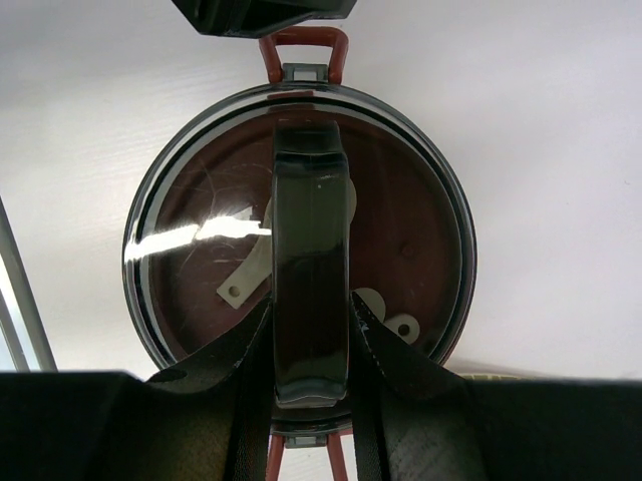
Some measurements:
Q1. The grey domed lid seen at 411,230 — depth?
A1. Looks like 17.1cm.

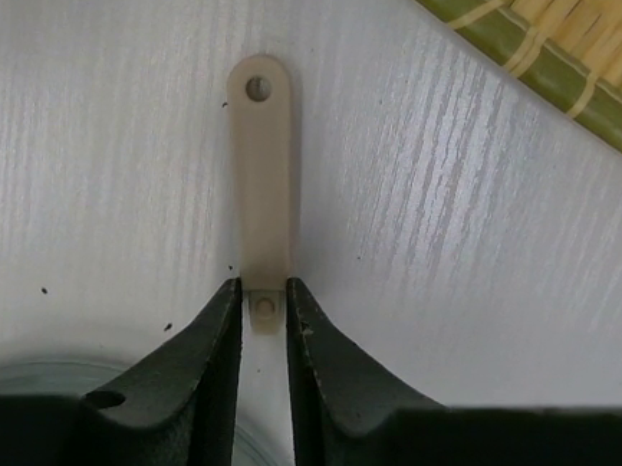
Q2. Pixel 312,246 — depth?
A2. Looks like 14.7cm.

